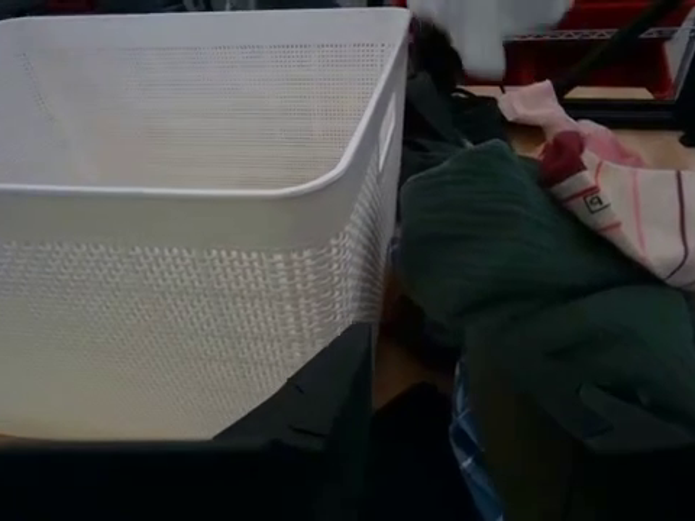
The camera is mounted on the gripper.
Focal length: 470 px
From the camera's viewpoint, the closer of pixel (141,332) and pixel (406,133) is pixel (141,332).
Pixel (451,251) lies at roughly 202 millimeters from the camera.
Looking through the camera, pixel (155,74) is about 438 millimeters away.
